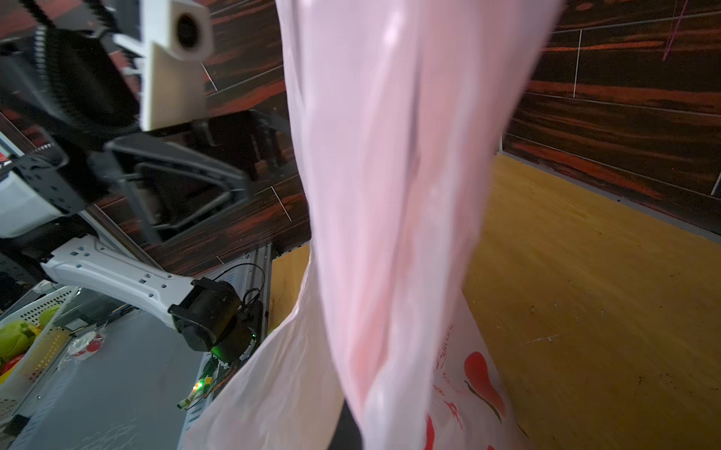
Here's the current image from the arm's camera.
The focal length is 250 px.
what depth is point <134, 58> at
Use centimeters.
I'd say 17.6 cm.
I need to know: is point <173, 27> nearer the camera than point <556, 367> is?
yes
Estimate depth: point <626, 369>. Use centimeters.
Approximately 28.8 cm.
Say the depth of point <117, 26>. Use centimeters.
Approximately 16.6 cm.
